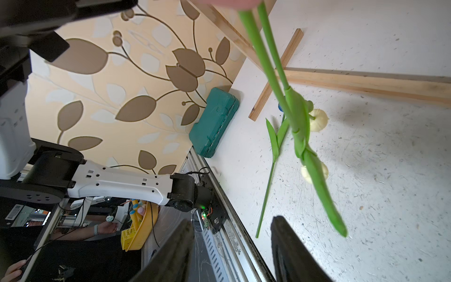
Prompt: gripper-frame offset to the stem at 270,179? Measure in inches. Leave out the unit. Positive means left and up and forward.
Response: -3.7, -6.3, 9.0

